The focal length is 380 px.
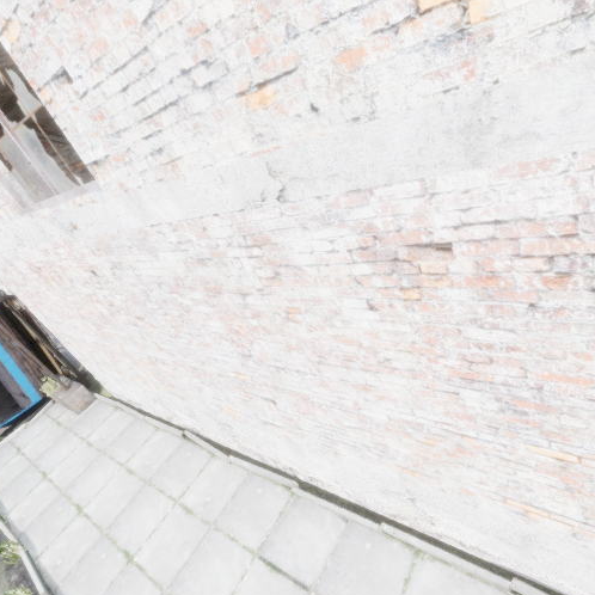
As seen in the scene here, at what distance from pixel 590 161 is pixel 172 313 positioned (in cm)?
401

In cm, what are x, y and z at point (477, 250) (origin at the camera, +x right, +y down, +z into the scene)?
(89, -23, 189)

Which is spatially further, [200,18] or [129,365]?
[129,365]

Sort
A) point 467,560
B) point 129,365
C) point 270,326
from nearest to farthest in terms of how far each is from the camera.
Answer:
point 270,326
point 467,560
point 129,365

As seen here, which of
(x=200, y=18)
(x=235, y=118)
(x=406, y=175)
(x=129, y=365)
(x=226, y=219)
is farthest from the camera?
(x=129, y=365)

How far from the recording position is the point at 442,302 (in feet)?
7.22

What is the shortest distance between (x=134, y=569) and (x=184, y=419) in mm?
2529

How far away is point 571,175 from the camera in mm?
1485

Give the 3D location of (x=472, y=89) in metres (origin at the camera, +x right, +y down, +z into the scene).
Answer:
(0.67, -0.79, 1.51)

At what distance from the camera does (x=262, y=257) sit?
2.88 metres

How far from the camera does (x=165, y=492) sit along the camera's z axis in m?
6.69

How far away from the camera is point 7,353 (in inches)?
417

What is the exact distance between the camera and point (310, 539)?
4.95 m

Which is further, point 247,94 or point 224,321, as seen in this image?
point 224,321

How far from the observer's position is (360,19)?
1.59 meters

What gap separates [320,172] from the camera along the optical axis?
2131 millimetres

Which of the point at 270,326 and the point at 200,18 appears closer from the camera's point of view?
the point at 200,18

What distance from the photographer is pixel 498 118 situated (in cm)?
152

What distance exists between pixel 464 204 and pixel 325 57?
90 centimetres

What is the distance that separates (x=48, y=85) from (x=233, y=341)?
256cm

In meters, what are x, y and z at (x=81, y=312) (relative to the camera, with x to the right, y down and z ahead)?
(-3.61, 0.28, 6.53)

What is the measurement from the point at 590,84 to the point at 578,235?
57 centimetres

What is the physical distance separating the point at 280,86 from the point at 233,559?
5.79 metres
